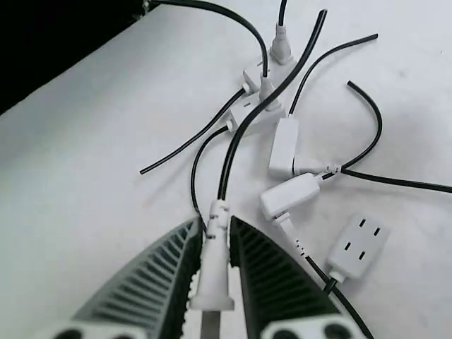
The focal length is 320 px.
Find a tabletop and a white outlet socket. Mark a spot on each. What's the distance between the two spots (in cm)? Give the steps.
Tabletop: pixel (85, 177), depth ~ 34.3 cm
White outlet socket: pixel (359, 247), depth ~ 24.3 cm
Offset across the image ~ 25.7 cm
Depth offset = 34.3 - 24.3 = 10.0 cm
Total distance = sqrt(offset across the image**2 + depth offset**2) = sqrt(25.7**2 + 10.0**2) = 27.6 cm
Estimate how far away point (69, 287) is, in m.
0.309
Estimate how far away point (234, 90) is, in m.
0.332
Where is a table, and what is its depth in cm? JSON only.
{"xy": [85, 162], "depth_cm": 34.9}
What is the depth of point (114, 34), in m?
0.399
